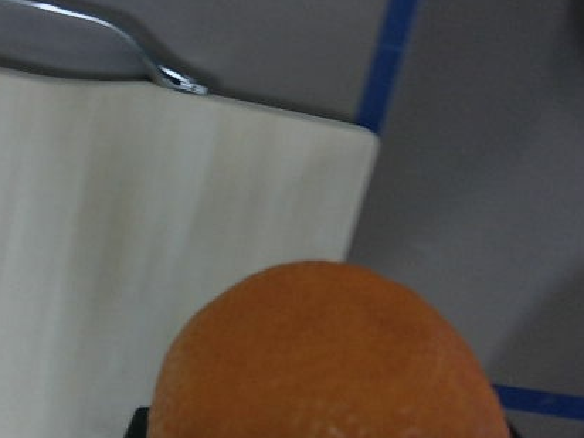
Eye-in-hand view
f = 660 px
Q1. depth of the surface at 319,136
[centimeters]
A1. 22.3 centimeters.

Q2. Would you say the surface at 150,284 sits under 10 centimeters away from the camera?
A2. No.

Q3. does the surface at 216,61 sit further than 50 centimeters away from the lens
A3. No.

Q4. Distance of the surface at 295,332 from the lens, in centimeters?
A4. 12.4 centimeters.

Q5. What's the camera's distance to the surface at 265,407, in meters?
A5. 0.114 meters.

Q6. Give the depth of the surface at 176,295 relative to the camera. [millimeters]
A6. 234 millimeters.

